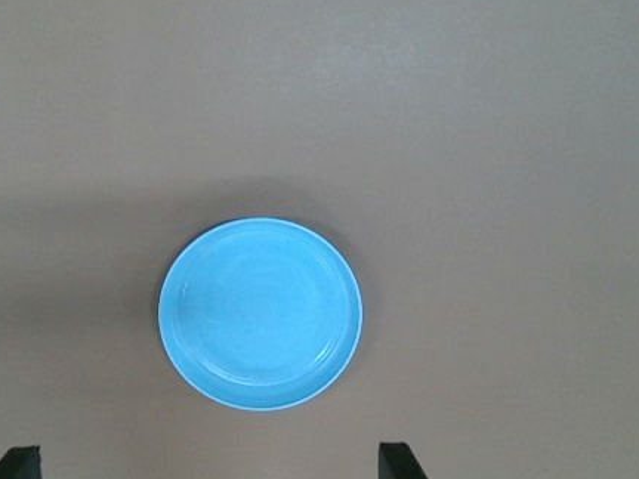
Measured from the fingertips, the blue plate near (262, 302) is 411 mm away.
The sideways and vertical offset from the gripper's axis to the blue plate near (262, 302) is 30 mm right and 44 mm down.
